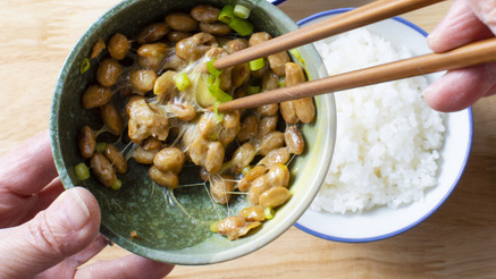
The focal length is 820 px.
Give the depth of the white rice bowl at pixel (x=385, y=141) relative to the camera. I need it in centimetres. 43.0 centimetres
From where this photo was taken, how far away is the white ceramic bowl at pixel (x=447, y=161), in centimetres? 43.3 centimetres
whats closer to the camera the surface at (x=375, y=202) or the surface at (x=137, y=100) the surface at (x=137, y=100)
